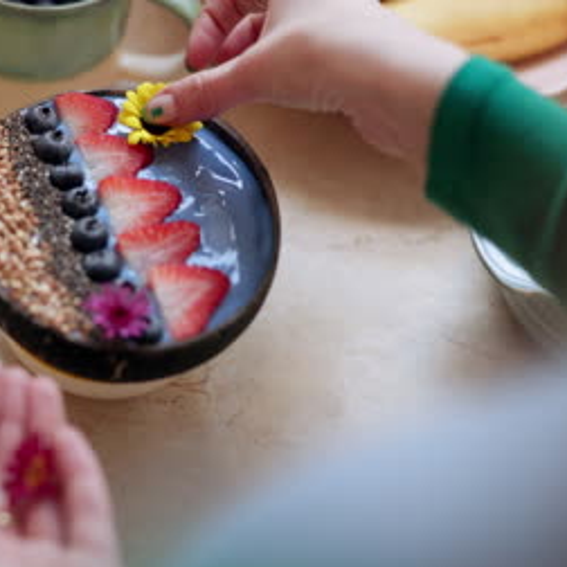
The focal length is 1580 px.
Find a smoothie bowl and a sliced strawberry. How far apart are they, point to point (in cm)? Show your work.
Smoothie bowl: at (115, 239), depth ≈ 64.4 cm
Sliced strawberry: at (158, 244), depth ≈ 64.3 cm
Difference in the image plane ≈ 1.7 cm
Depth difference = 64.4 - 64.3 = 0.1 cm
Total distance = √(difference in the image plane² + depth difference²) = √(1.7² + 0.1²) = 1.7 cm
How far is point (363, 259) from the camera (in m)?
0.754
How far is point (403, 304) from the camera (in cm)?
74.4
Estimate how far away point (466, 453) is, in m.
0.492
